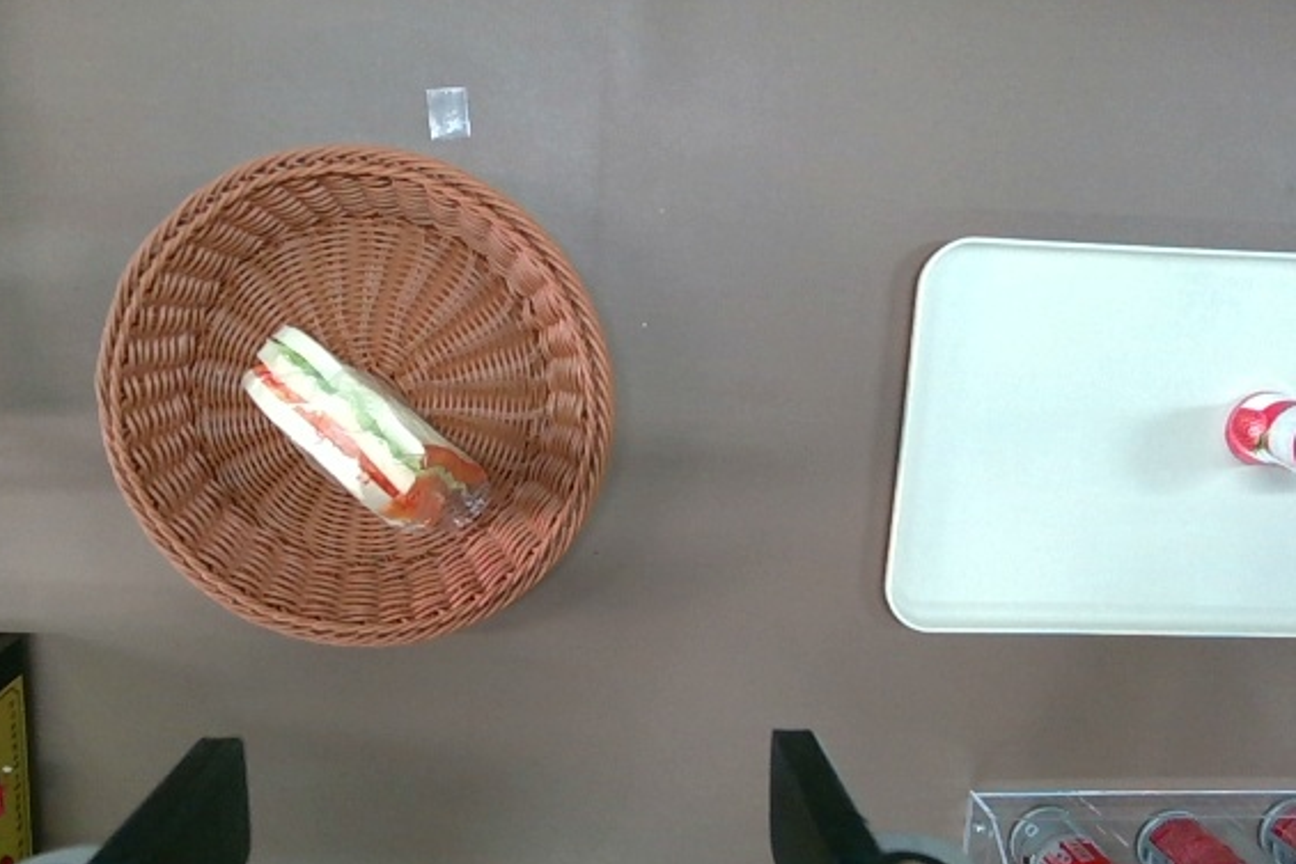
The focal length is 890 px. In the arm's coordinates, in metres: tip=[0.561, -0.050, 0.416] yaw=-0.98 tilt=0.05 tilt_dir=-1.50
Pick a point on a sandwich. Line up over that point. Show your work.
Sandwich: pixel (368, 434)
Where the gripper would land: (516, 382)
Gap right in the image: about -0.077 m
Gap up in the image: about -0.012 m
Image right, in the arm's axes = (cos(yaw), sin(yaw)) = (cos(-0.98), sin(-0.98)) = (0.557, -0.830)
Image up, in the arm's axes = (-sin(yaw), cos(yaw)) = (0.830, 0.557)
Move = gap right * image right + gap up * image up = -0.077 * (0.557, -0.830) + (-0.012) * (0.830, 0.557) = (-0.053, 0.057) m
Target = tip + move = (0.561, -0.050) + (-0.053, 0.057) = (0.508, 0.007) m
Distance to move = sqrt((-0.053)^2 + 0.057^2) = 0.078 m
Lined up to begin with (within 0.02 m)? 0.078 >= 0.02, so no
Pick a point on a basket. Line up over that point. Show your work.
Basket: pixel (358, 179)
Where the gripper would land: (516, 382)
Gap right in the image: about -0.086 m
Gap up in the image: about 0.121 m
Image right, in the arm's axes = (cos(yaw), sin(yaw)) = (cos(-0.98), sin(-0.98)) = (0.557, -0.830)
Image up, in the arm's axes = (-sin(yaw), cos(yaw)) = (0.830, 0.557)
Move = gap right * image right + gap up * image up = -0.086 * (0.557, -0.830) + 0.121 * (0.830, 0.557) = (0.053, 0.139) m
Target = tip + move = (0.561, -0.050) + (0.053, 0.139) = (0.614, 0.089) m
Distance to move = sqrt(0.053^2 + 0.139^2) = 0.149 m
Lined up to begin with (within 0.02 m)? 0.149 >= 0.02, so no
